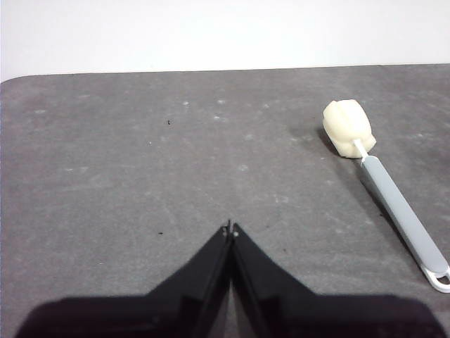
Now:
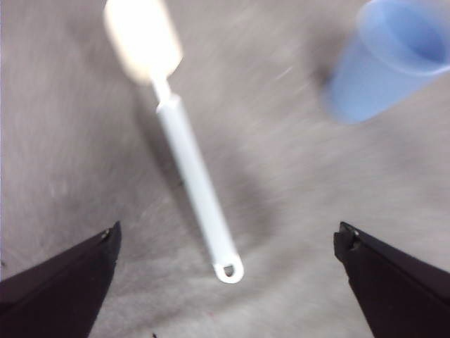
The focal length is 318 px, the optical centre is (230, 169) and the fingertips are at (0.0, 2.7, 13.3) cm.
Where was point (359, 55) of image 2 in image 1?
out of view
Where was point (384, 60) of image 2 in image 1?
out of view
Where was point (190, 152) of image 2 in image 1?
[390, 185]
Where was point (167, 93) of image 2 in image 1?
[366, 154]
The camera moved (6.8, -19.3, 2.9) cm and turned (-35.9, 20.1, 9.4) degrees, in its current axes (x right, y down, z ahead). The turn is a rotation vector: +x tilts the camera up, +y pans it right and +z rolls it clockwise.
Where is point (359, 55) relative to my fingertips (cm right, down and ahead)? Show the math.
Match in image 1: out of view, so can't triangulate
Estimated depth ≈ 26.9 cm
Right of the camera ≈ 10.8 cm
Down from the camera ≈ -9.5 cm
Offset = (right, down, depth) − fingertips = (10.8, -9.5, 26.9) − (0.0, 2.7, 13.3) = (10.8, -12.2, 13.6) cm
Between the fingers? no
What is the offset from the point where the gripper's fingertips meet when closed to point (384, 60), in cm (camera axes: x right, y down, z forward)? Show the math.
Match in image 1: out of view, so can't triangulate
Estimated depth ≈ 25.1 cm
Right of the camera = (x − centre x) × depth / focal length = (384 − 230) × 25.1 / 318 = 12.2 cm
Down from the camera = (y − centre y) × depth / focal length = (60 − 169) × 25.1 / 318 = -8.6 cm
Offset = (right, down, depth) − fingertips = (12.2, -8.6, 25.1) − (0.0, 2.7, 13.3) = (12.2, -11.3, 11.8) cm
Between the fingers? no
